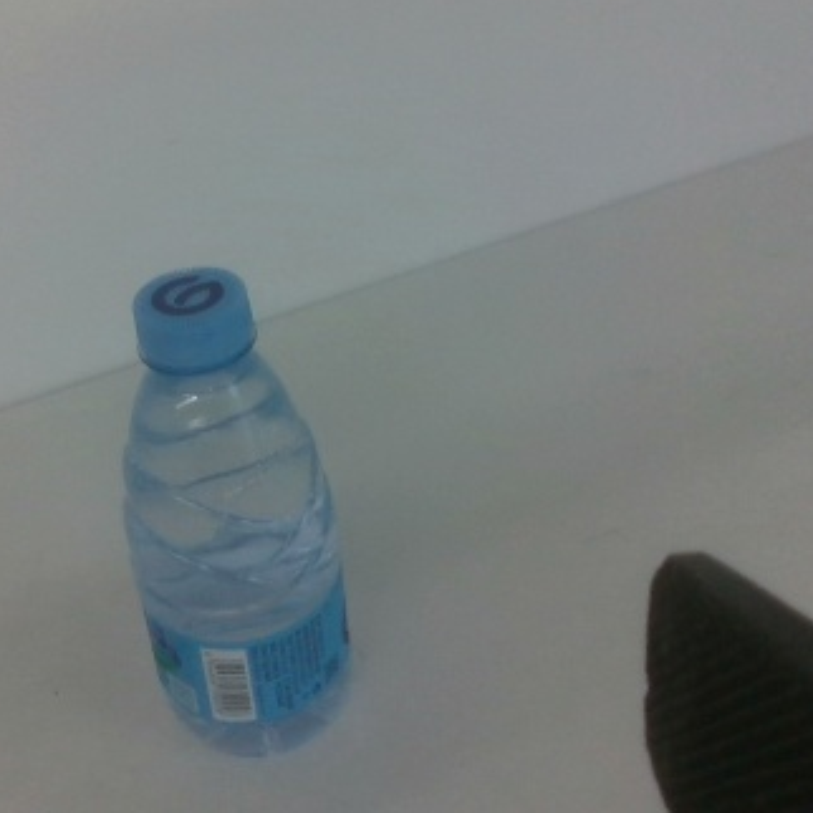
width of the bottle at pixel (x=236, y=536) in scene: 61 mm
